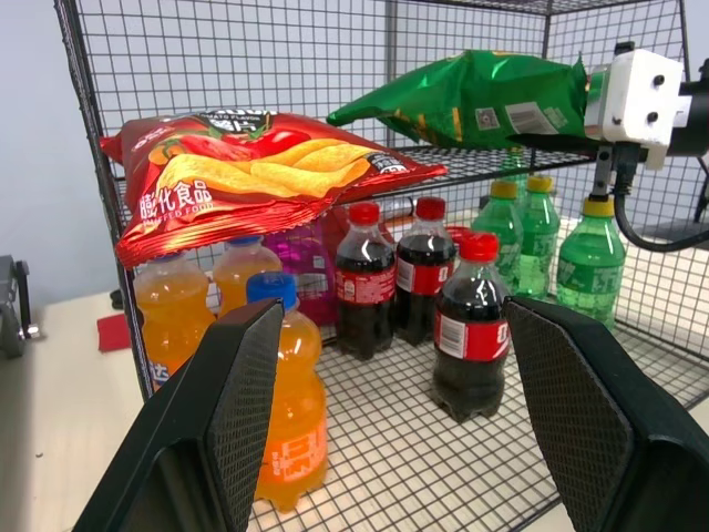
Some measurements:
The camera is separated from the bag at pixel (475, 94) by 30.5 cm.
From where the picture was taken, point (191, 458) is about 5.9 cm away.
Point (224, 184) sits 18.0 cm from the camera.
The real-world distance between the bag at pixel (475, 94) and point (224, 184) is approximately 20.7 cm.
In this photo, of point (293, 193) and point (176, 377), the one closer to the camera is point (176, 377).
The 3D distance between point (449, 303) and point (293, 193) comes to 18.0 cm.
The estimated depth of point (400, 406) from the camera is 37.6 cm.
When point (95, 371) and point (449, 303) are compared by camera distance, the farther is point (95, 371).
